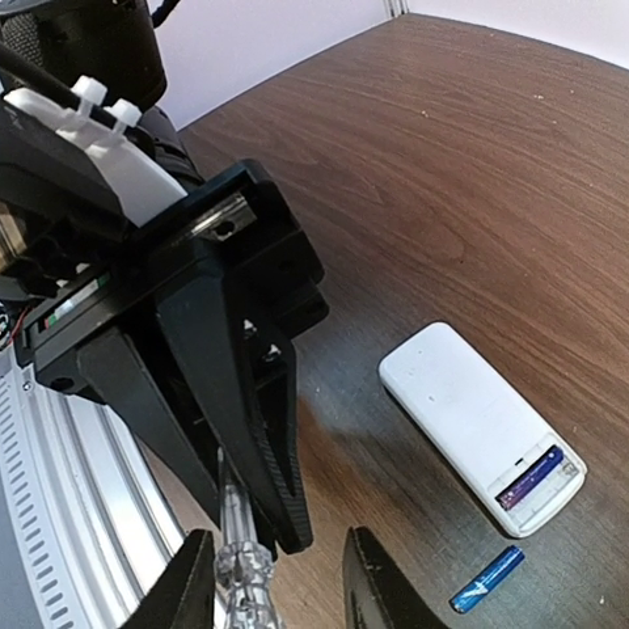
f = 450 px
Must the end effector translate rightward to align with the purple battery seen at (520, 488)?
yep
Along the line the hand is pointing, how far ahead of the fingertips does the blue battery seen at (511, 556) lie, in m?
0.050 m
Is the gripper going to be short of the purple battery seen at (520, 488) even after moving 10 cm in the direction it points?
nope
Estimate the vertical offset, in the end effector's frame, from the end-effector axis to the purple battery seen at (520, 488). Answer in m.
0.071 m down
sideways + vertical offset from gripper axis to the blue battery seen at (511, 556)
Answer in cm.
11.7 cm to the right, 9.4 cm down
